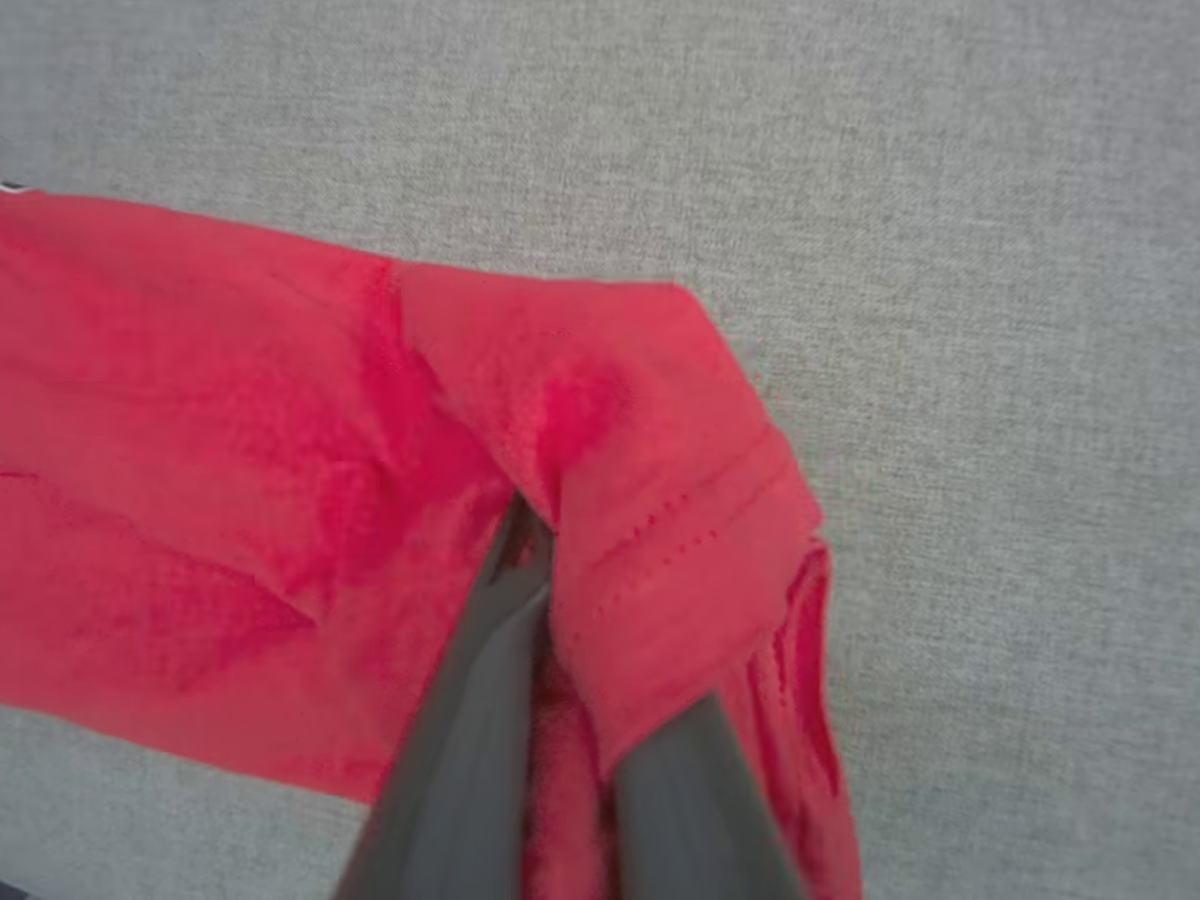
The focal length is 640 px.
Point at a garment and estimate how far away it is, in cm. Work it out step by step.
Location: (137, 506)
Opposite edges: (230, 769), (335, 246)
Apparent size = sqrt((335 - 230)**2 + (769 - 246)**2) = 533 px
Physical size ~ 13.4 cm
Distance = focal length * physical size / apparent size = 640 * 13.4 / 533 = 16.1 cm
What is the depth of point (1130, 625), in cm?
13.1
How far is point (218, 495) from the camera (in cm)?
15.5
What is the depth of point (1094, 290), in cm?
13.4
